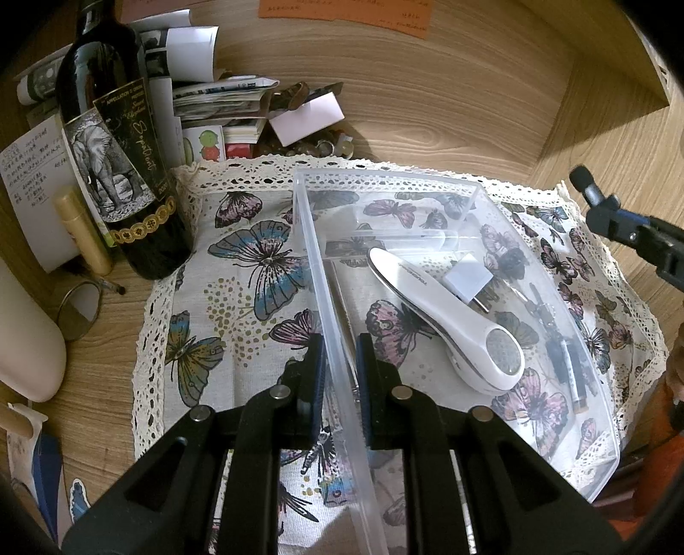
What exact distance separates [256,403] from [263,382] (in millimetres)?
85

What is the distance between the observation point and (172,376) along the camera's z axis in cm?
13.9

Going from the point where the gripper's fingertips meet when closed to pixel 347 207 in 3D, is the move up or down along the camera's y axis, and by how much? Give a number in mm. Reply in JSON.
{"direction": "up", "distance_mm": 87}

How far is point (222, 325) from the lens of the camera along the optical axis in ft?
0.558

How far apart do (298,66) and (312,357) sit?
0.315 meters

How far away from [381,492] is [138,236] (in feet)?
0.786

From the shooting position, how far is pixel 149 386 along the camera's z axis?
13.1 centimetres

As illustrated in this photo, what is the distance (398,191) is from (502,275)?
0.112m

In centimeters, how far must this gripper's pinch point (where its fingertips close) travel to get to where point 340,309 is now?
6.0

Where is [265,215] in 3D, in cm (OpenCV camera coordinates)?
(-7.2, -5.6, 23.6)

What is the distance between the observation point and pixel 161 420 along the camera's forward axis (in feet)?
0.388

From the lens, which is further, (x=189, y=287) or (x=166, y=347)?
(x=189, y=287)

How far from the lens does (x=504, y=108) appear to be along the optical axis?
12.04 inches

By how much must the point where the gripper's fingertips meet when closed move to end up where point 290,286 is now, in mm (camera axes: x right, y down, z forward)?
(-39, -27, 67)

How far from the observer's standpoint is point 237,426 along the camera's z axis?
66mm

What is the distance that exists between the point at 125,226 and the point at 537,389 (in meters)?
0.350

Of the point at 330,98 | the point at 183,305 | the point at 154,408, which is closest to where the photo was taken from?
the point at 154,408

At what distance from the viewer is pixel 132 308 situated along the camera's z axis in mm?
173

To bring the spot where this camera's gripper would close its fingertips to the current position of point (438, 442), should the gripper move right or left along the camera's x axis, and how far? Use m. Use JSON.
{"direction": "right", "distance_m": 0.025}

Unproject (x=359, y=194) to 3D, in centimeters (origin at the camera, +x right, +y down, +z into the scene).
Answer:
(1.3, -6.0, 18.8)

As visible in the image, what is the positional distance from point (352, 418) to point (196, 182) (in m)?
0.231

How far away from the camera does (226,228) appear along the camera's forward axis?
0.225m

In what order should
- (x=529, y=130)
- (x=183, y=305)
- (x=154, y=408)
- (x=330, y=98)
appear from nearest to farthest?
(x=154, y=408), (x=183, y=305), (x=330, y=98), (x=529, y=130)

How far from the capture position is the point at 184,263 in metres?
0.198

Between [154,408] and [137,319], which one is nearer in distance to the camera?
[154,408]

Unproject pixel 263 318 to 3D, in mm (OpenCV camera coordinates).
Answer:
(-55, 30, 178)
